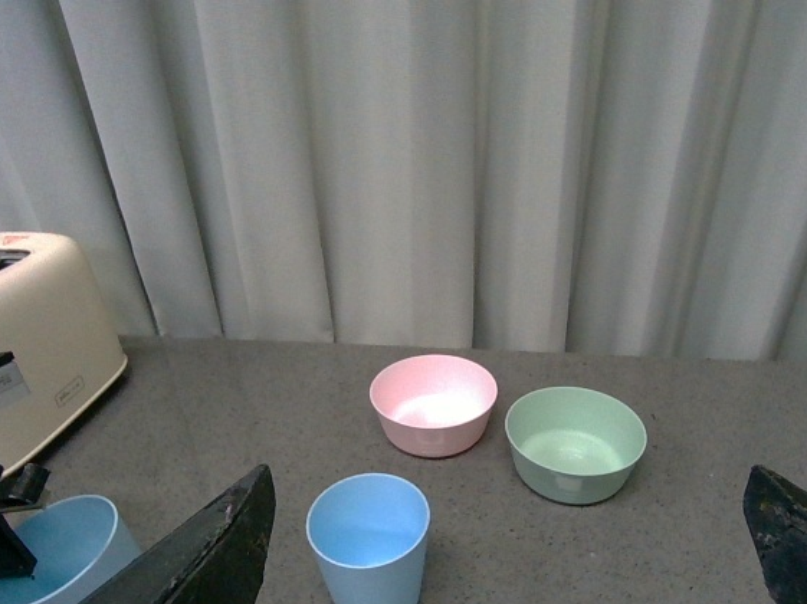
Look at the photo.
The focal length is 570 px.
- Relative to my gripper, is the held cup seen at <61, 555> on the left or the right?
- Left.
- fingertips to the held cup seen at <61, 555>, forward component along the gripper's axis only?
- 6.7 inches.
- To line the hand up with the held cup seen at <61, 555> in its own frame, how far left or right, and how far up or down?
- Left by 10.1 inches, then down by 8.8 inches.
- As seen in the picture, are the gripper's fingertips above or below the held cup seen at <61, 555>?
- Above.
